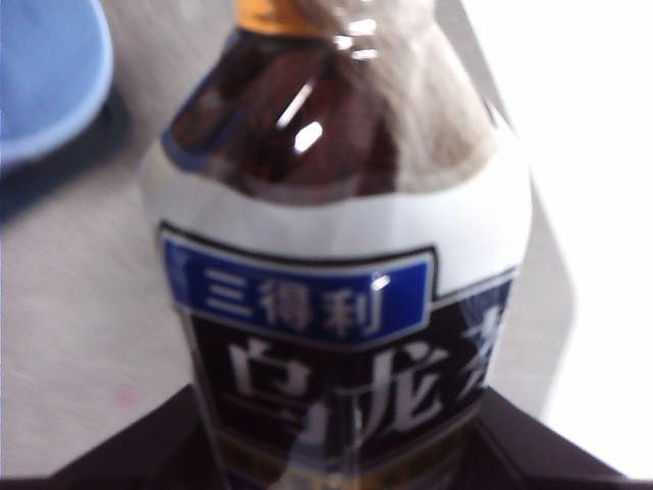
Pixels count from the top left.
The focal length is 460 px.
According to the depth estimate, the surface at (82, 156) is 23.8 cm from the camera.
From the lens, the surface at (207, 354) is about 6.5 cm away.
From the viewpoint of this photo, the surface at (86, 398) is 23.7 cm away.
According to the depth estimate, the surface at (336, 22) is 22.9 cm from the camera.
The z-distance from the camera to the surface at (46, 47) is 16.6 cm.
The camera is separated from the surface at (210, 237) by 7.4 cm.
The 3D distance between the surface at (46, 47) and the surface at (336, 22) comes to 12.8 cm.
